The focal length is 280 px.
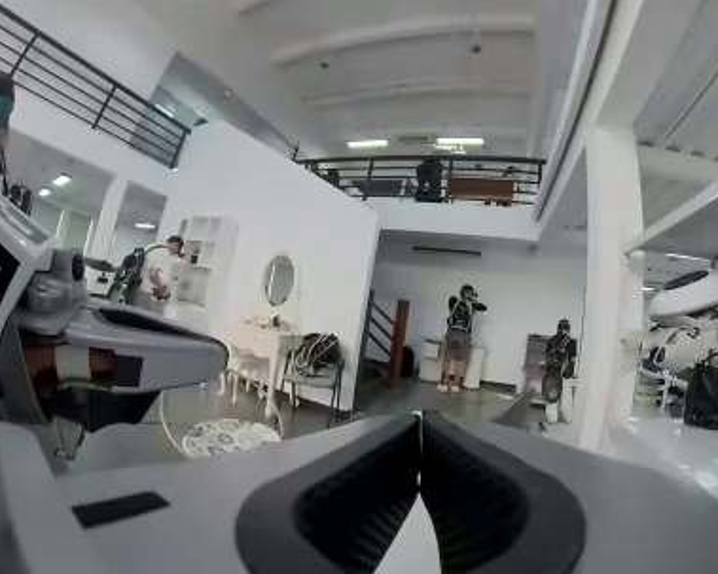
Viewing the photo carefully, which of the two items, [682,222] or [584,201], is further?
[584,201]

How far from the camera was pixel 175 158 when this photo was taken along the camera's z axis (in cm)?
449.5

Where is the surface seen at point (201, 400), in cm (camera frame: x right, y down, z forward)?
(-146.5, 103.0, 247.9)

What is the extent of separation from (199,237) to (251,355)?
5.988ft

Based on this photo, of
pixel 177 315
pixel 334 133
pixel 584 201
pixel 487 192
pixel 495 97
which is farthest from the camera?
pixel 334 133

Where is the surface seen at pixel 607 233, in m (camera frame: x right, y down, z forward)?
(1.241, -0.263, 1.078)

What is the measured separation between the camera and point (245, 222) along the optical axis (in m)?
3.44

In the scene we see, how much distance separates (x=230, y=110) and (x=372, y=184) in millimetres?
3514

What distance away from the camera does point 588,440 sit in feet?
3.30

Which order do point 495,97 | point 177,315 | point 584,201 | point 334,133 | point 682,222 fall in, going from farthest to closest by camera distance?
point 334,133, point 495,97, point 177,315, point 584,201, point 682,222

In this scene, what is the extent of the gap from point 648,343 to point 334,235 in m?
2.67

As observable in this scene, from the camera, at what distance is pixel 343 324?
2.73 meters

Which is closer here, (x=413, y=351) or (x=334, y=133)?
(x=413, y=351)

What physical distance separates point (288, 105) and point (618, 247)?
673.5 centimetres

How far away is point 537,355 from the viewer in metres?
4.05

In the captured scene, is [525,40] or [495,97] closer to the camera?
[525,40]

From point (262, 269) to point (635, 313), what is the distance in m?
3.33

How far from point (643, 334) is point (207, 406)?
305.6cm

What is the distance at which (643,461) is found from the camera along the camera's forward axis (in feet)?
2.05

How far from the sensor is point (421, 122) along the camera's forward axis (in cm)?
601.4

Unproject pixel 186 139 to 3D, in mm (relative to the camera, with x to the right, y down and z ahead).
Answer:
(-3087, -2461, 4407)

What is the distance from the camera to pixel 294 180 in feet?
10.55

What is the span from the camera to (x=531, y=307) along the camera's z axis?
4156mm
